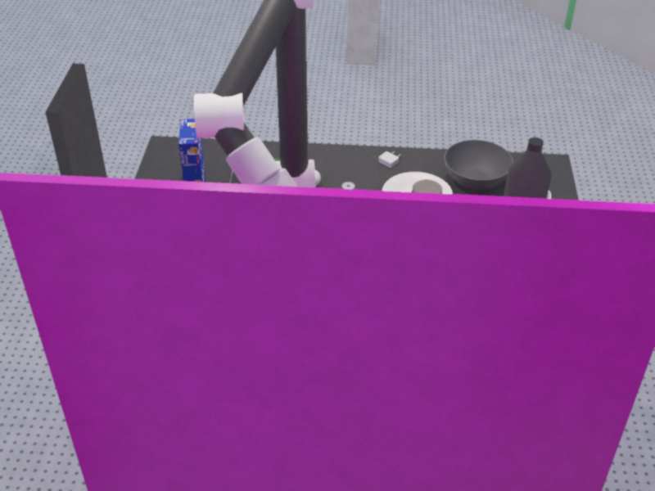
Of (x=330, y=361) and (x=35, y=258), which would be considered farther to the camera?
(x=330, y=361)

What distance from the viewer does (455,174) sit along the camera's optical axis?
2.120 metres

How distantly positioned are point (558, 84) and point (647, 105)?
42.0 cm

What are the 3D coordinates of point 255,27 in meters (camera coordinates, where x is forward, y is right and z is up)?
(1.599, -0.130, 0.390)

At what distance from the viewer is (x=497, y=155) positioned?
2207mm

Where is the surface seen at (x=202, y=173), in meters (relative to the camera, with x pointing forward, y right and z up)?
(2.083, -0.291, 0.167)

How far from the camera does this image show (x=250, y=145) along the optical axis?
157.1 cm

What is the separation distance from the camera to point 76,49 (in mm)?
4547

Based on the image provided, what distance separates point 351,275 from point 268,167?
25.3 centimetres

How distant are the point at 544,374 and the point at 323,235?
504mm

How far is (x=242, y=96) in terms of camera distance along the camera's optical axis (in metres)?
1.589

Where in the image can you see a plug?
(389, 159)

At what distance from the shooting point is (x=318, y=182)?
2.158 metres

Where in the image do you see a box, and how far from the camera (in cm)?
(191, 152), 200.9 cm

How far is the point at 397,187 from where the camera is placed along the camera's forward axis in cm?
215.8

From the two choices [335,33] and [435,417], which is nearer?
[435,417]

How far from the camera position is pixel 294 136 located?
1803 mm

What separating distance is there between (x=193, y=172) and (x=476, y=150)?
2.310 ft

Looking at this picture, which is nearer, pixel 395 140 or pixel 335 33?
pixel 395 140
